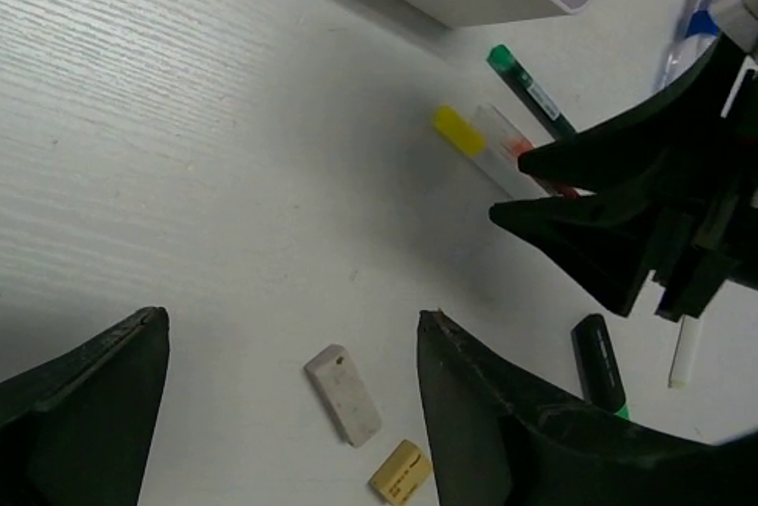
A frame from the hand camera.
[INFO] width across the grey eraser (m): 0.022
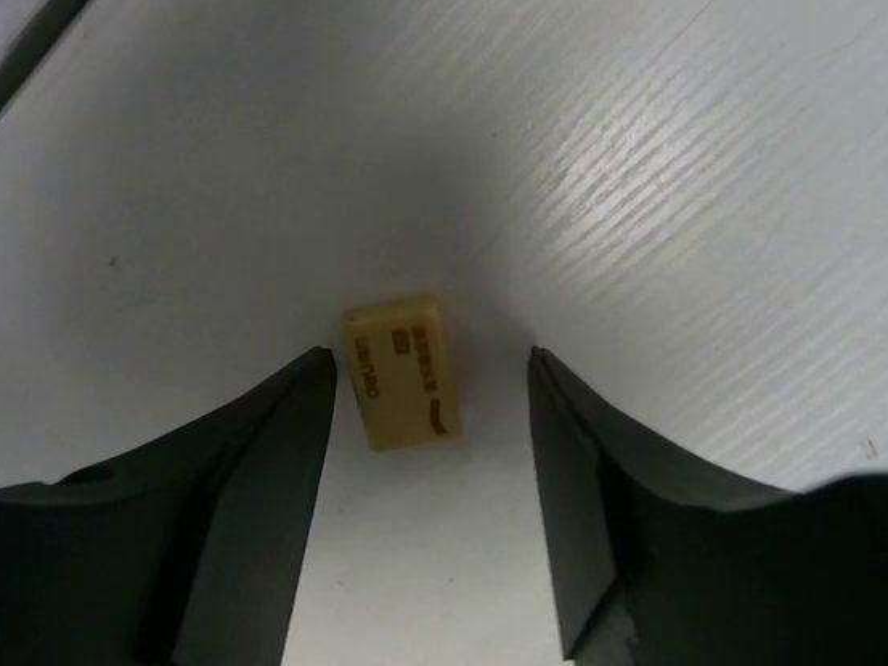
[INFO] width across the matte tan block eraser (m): 0.022
